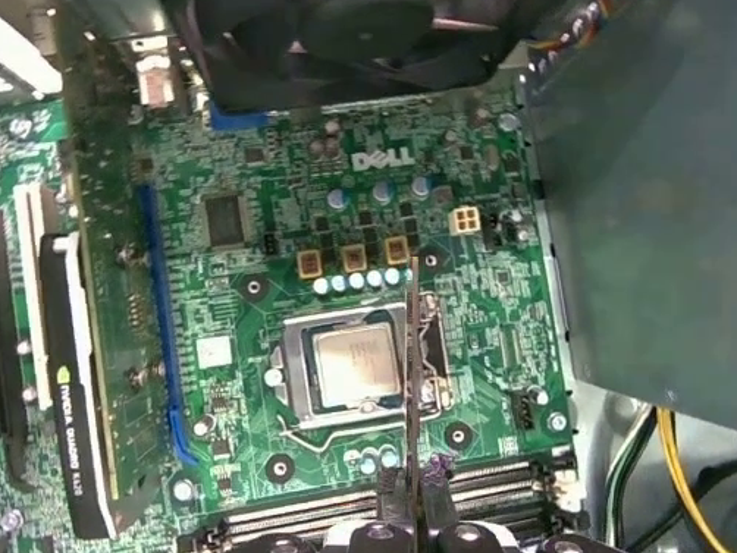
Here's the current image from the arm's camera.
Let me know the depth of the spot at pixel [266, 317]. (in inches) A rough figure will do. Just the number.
10
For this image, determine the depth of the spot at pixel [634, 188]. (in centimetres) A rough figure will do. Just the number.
19
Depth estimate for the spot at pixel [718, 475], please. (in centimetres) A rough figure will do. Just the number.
26
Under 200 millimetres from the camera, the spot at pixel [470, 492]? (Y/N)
N
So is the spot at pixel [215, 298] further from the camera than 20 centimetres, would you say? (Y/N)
Y
